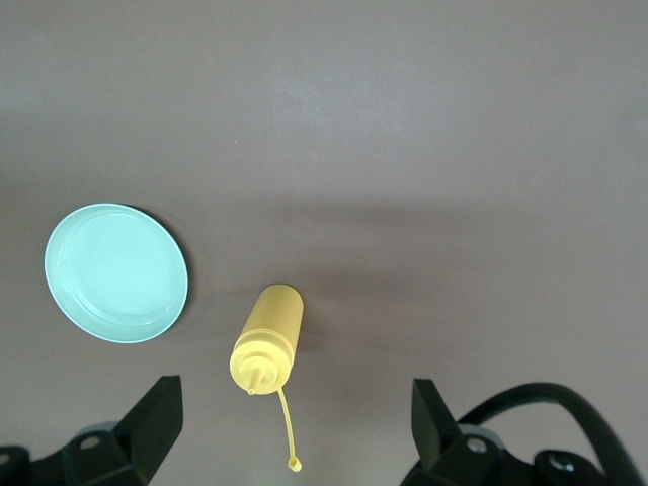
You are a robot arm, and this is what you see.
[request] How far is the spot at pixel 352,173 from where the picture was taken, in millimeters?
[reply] 502 millimeters
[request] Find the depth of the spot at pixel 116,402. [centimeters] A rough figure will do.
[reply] 61 centimeters
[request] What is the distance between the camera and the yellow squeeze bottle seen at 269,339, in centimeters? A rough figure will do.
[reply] 39 centimeters
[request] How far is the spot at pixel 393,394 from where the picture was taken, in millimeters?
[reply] 575 millimeters
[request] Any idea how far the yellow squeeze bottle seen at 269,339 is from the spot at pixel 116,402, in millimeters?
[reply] 374 millimeters
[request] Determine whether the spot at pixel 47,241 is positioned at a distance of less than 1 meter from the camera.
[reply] Yes
